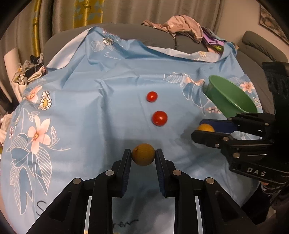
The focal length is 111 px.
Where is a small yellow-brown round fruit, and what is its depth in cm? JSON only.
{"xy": [143, 156], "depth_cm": 10.7}
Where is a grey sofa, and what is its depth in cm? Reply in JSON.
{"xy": [162, 38], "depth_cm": 49.0}
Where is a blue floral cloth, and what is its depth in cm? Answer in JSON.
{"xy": [90, 111], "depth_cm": 20.1}
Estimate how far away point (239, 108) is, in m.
0.193
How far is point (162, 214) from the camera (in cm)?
10.7
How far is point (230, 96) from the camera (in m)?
0.332
